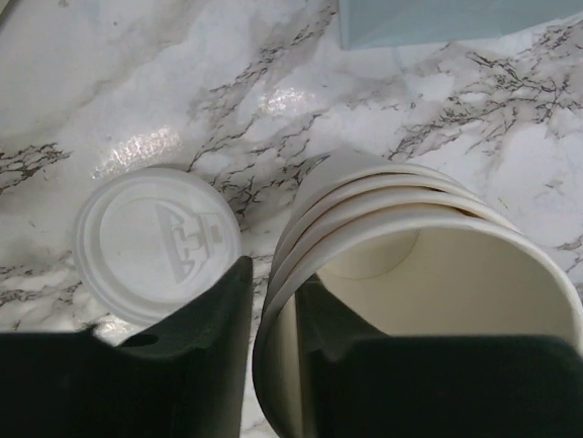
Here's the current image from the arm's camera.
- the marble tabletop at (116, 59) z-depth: 22.3cm
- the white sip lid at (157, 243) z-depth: 23.0cm
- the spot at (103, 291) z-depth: 22.9cm
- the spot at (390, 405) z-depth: 3.1cm
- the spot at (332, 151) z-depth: 25.4cm
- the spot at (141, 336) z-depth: 7.5cm
